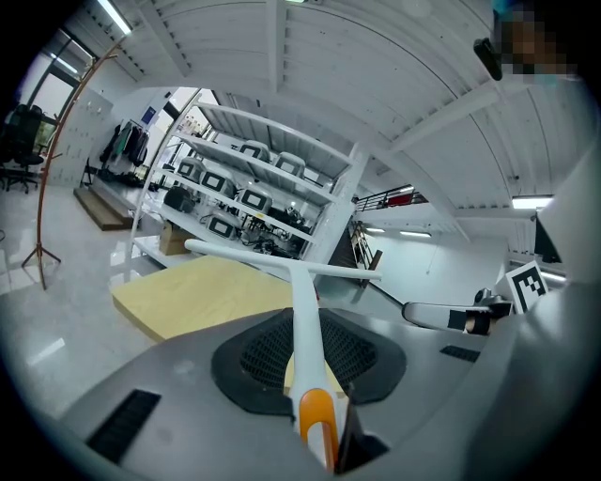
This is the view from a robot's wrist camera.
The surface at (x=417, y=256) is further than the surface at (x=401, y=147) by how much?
2.58 m.
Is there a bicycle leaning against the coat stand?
No, there is not.
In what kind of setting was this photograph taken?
An indoor workshop or laboratory space.
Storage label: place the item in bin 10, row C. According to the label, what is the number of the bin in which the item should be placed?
The item should be placed in bin 10.
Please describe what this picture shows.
A wide-angle view shows a white T-shaped tool with an orange section in front of the camera, with a pale yellow board, white shelves holding grey and white objects, and a wooden coat stand beyond it.
